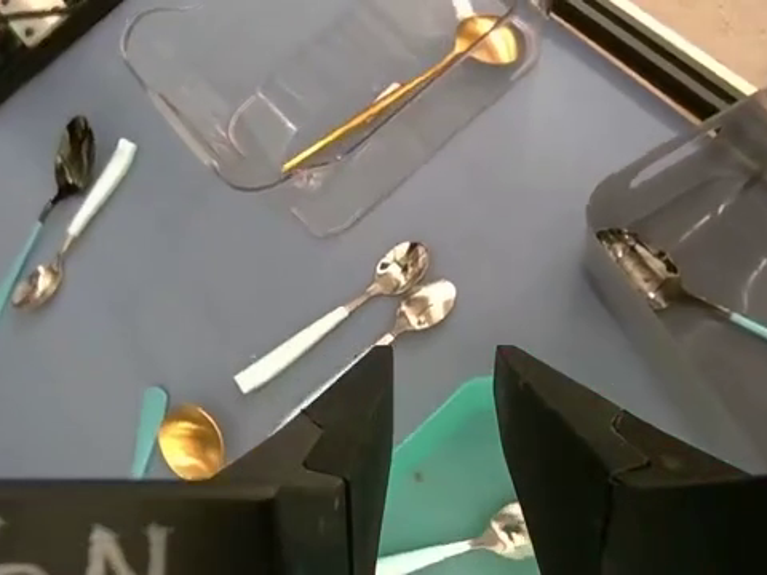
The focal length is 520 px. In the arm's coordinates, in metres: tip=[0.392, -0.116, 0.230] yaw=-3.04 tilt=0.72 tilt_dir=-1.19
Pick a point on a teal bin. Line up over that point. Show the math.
Teal bin: at (449, 486)
Where the gripper would land: (511, 429)
Error right in the picture: about -0.040 m
Error up in the picture: about -0.033 m
Picture right, in the arm's axes = (cos(yaw), sin(yaw)) = (cos(-3.04), sin(-3.04)) = (-0.995, -0.101)
Picture up, in the arm's axes = (-sin(yaw), cos(yaw)) = (0.101, -0.995)
Move = error right * picture right + error up * picture up = -0.040 * (-0.995, -0.101) + (-0.033) * (0.101, -0.995) = (0.036, 0.037) m
New position = tip + move = (0.392, -0.116) + (0.036, 0.037) = (0.428, -0.079) m
Distance to move = sqrt(0.036^2 + 0.037^2) = 0.052 m
Lined up to begin with (within 0.02 m)? 0.052 >= 0.02, so no
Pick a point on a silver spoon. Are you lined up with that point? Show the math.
Silver spoon: at (403, 264)
Where the gripper would land: (511, 429)
Error right in the picture: about -0.064 m
Error up in the picture: about 0.108 m
Picture right, in the arm's axes = (cos(yaw), sin(yaw)) = (cos(-3.04), sin(-3.04)) = (-0.995, -0.101)
Picture up, in the arm's axes = (-sin(yaw), cos(yaw)) = (0.101, -0.995)
Move = error right * picture right + error up * picture up = -0.064 * (-0.995, -0.101) + 0.108 * (0.101, -0.995) = (0.075, -0.101) m
New position = tip + move = (0.392, -0.116) + (0.075, -0.101) = (0.467, -0.217) m
Distance to move = sqrt(0.075^2 + (-0.101)^2) = 0.126 m
Lined up (within 0.02 m)? 0.126 >= 0.02, so no
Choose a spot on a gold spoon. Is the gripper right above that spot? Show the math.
Gold spoon: at (190, 440)
Where the gripper would land: (511, 429)
Error right in the picture: about -0.203 m
Error up in the picture: about -0.006 m
Picture right, in the arm's axes = (cos(yaw), sin(yaw)) = (cos(-3.04), sin(-3.04)) = (-0.995, -0.101)
Picture up, in the arm's axes = (-sin(yaw), cos(yaw)) = (0.101, -0.995)
Move = error right * picture right + error up * picture up = -0.203 * (-0.995, -0.101) + (-0.006) * (0.101, -0.995) = (0.201, 0.026) m
New position = tip + move = (0.392, -0.116) + (0.201, 0.026) = (0.593, -0.090) m
Distance to move = sqrt(0.201^2 + 0.026^2) = 0.203 m
Lined up (within 0.02 m)? 0.203 >= 0.02, so no
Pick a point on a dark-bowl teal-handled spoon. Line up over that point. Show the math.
Dark-bowl teal-handled spoon: at (77, 150)
Where the gripper would land: (511, 429)
Error right in the picture: about -0.334 m
Error up in the picture: about 0.221 m
Picture right, in the arm's axes = (cos(yaw), sin(yaw)) = (cos(-3.04), sin(-3.04)) = (-0.995, -0.101)
Picture up, in the arm's axes = (-sin(yaw), cos(yaw)) = (0.101, -0.995)
Move = error right * picture right + error up * picture up = -0.334 * (-0.995, -0.101) + 0.221 * (0.101, -0.995) = (0.355, -0.186) m
New position = tip + move = (0.392, -0.116) + (0.355, -0.186) = (0.747, -0.302) m
Distance to move = sqrt(0.355^2 + (-0.186)^2) = 0.401 m
Lined up to begin with (within 0.02 m)? 0.401 >= 0.02, so no
